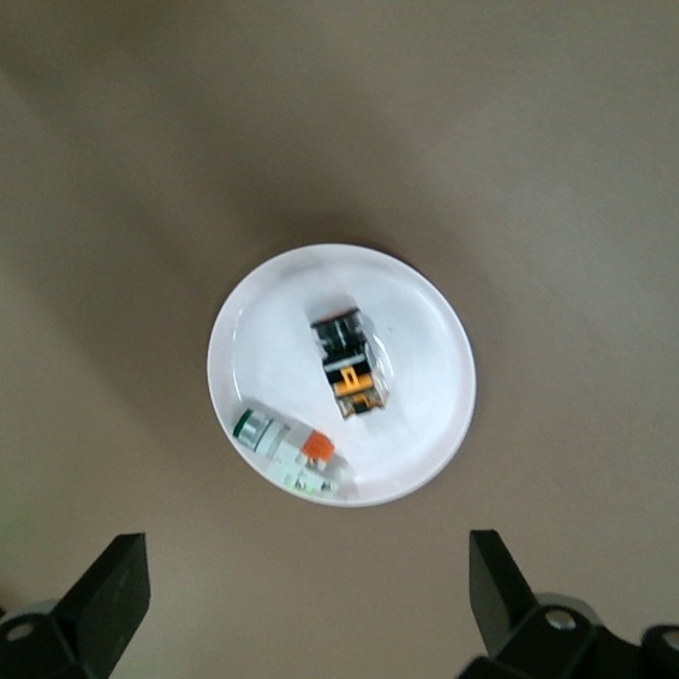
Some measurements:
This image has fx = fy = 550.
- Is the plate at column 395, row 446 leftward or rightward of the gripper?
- right
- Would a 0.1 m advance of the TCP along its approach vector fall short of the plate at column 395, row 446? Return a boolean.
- true
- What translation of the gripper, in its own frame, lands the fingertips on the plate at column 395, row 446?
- right by 0.049 m; down by 0.040 m; forward by 0.221 m
